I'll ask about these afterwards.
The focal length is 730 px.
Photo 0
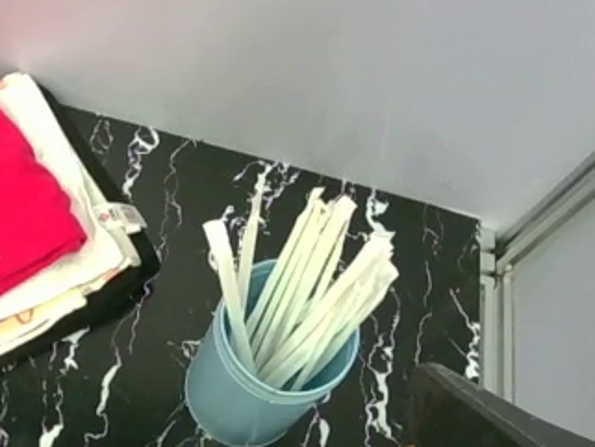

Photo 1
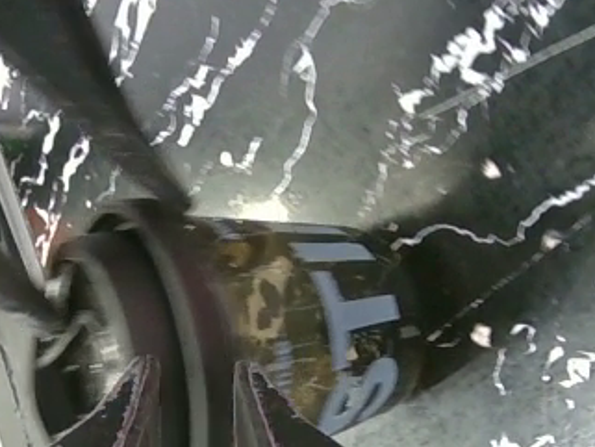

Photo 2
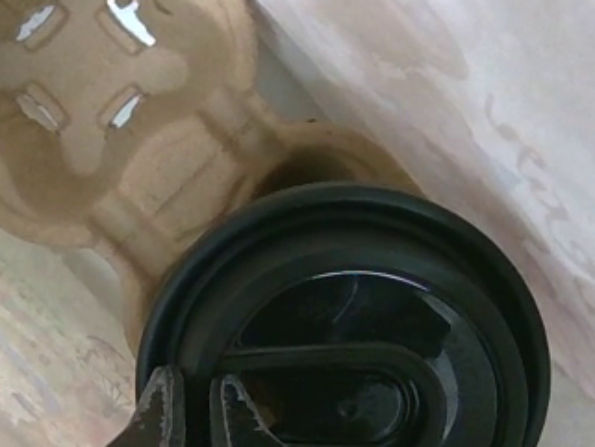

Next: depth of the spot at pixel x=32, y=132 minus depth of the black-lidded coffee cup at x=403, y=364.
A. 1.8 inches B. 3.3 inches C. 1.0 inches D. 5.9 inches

B

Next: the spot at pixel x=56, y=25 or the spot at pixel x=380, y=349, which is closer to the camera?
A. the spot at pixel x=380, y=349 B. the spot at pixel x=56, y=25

A

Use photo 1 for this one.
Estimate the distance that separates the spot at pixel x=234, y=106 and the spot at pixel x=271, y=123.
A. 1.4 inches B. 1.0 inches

B

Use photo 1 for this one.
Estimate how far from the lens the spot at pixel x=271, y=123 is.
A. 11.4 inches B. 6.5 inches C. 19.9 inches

A

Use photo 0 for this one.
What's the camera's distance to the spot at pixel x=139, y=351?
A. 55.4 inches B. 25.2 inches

B

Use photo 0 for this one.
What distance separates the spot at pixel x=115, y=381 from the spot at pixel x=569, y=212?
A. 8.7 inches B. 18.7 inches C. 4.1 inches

B

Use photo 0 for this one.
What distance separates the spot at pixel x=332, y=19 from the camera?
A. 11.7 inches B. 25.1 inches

B

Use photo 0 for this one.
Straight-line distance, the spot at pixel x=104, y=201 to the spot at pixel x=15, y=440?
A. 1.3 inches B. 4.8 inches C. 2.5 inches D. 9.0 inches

D

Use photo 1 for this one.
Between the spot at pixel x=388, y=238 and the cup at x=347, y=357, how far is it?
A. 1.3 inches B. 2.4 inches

B

